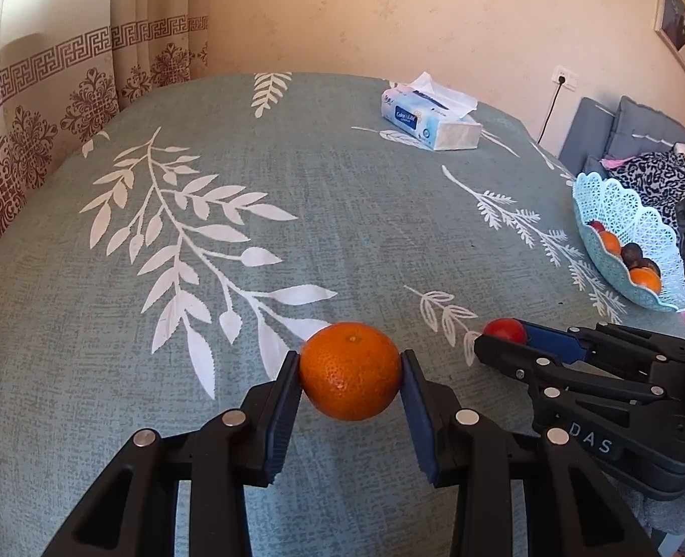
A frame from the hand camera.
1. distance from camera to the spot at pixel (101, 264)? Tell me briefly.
Maybe 18.2 cm.
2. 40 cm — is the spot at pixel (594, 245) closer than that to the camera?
Yes.
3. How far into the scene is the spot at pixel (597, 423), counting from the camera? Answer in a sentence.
Its depth is about 6.9 cm.
